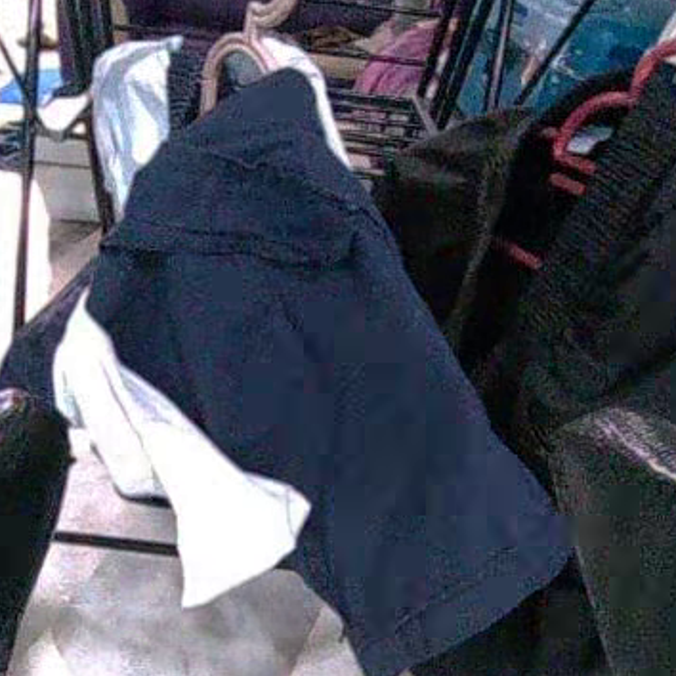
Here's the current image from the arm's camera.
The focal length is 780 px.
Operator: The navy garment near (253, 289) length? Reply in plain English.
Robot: 24.5 cm.
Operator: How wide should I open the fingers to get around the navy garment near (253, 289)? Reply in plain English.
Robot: I'd say 11.2 cm.
